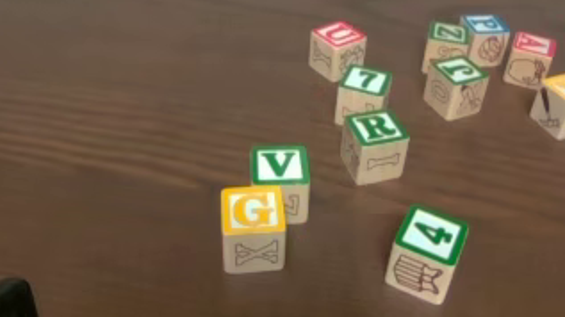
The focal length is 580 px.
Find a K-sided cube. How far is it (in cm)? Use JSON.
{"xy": [430, 234], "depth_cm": 27.3}
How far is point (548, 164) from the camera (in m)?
0.364
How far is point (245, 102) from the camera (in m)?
0.396
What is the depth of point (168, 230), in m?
0.303
